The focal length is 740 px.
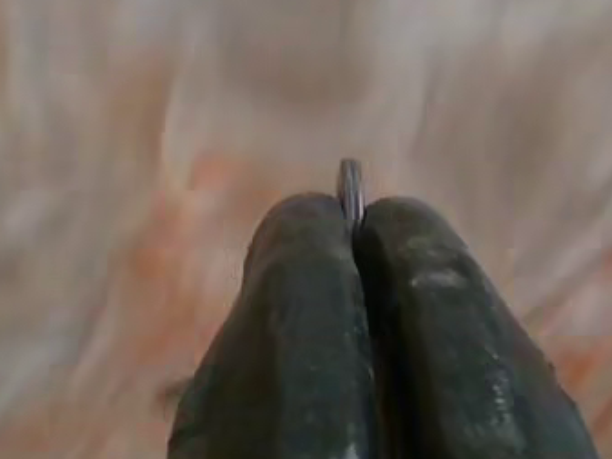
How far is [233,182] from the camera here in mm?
254

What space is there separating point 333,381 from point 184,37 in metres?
0.17

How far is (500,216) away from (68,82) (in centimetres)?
21.3

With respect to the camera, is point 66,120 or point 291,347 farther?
point 66,120

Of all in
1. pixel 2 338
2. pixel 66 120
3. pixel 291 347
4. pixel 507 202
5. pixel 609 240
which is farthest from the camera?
pixel 609 240

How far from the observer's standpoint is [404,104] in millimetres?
267

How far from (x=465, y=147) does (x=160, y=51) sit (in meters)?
0.14

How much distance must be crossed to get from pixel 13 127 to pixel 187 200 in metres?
0.07

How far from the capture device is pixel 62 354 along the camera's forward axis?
0.28 meters

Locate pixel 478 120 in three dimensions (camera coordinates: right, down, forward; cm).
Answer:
(6.8, -4.3, 29.1)

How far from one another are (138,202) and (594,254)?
0.27 meters

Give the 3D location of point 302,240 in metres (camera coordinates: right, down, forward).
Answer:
(0.000, 0.001, 0.077)

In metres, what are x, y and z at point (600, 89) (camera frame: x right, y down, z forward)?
(0.125, -0.060, 0.313)

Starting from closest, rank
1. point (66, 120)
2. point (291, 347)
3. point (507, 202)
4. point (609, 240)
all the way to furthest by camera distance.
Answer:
point (291, 347) → point (66, 120) → point (507, 202) → point (609, 240)

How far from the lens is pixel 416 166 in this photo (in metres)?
0.29

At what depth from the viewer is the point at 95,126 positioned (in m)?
0.22

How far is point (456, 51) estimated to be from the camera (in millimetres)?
261

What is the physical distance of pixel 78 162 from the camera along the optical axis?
0.727ft

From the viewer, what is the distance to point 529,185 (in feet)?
1.10

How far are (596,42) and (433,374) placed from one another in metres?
0.27

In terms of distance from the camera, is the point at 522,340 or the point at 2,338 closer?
the point at 522,340

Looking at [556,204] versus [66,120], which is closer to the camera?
[66,120]

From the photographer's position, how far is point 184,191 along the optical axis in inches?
9.74
